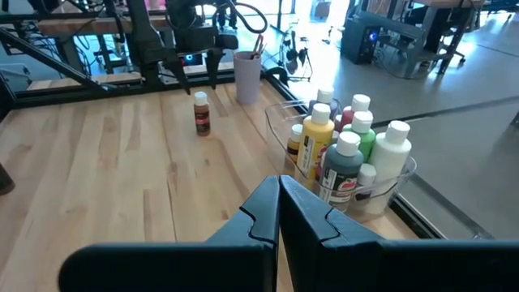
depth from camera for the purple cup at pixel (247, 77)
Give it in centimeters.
70.0cm
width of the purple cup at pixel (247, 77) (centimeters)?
6.8cm
